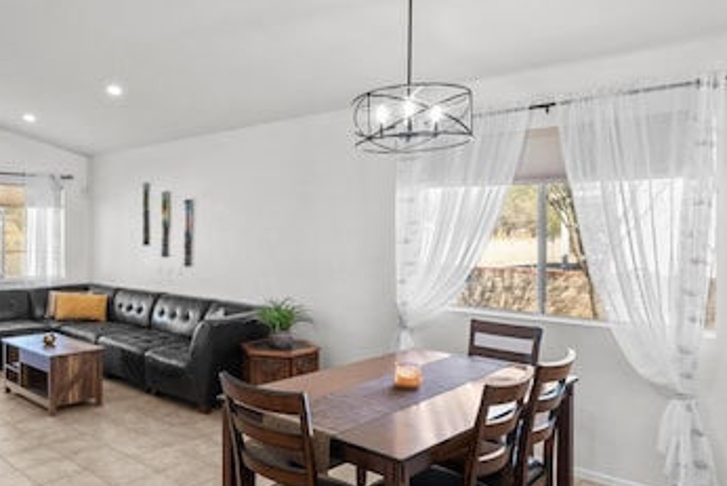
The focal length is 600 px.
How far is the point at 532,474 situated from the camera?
2808 millimetres

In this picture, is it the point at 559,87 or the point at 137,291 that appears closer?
the point at 559,87

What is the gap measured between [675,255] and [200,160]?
428 centimetres

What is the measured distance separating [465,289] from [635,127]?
147cm

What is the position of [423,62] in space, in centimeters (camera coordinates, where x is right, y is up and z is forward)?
(36, 120, 408)

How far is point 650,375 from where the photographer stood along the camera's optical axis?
3.70m

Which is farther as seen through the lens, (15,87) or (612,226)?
(15,87)

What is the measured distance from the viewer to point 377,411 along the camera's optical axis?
99.1 inches

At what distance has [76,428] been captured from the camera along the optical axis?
413cm

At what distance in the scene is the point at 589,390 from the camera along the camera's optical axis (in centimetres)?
397

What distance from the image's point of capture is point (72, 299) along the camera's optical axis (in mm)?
6453

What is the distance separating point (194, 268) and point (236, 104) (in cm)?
199

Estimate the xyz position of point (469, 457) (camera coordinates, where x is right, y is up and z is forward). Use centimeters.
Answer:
(35, -76, 225)

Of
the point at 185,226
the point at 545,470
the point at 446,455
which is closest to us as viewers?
the point at 446,455

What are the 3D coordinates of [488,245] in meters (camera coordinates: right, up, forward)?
(0.81, -0.01, 4.36)

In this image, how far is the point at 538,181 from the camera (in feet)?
13.7

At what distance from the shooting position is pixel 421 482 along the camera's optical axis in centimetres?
253

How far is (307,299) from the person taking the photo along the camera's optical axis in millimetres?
5268

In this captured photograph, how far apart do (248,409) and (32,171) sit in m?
6.08

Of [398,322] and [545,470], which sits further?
[398,322]

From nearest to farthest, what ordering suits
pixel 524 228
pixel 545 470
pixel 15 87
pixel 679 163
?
1. pixel 545 470
2. pixel 679 163
3. pixel 524 228
4. pixel 15 87

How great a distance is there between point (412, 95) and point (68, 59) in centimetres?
323

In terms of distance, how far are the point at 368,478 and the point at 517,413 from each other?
1.64 metres
